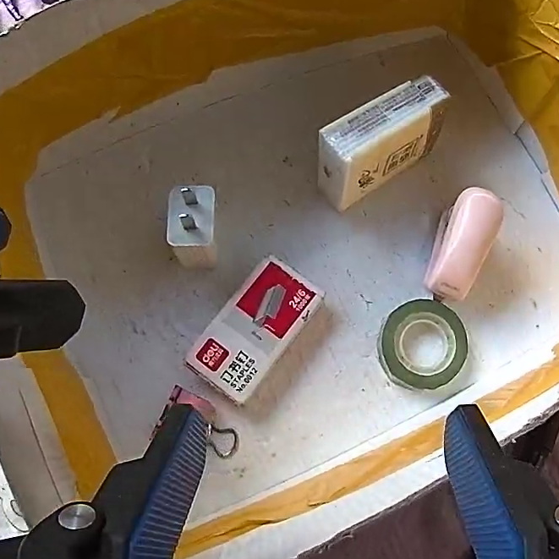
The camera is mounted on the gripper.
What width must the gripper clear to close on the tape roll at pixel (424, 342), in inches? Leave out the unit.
1.9
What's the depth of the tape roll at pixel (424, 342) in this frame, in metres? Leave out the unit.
0.276
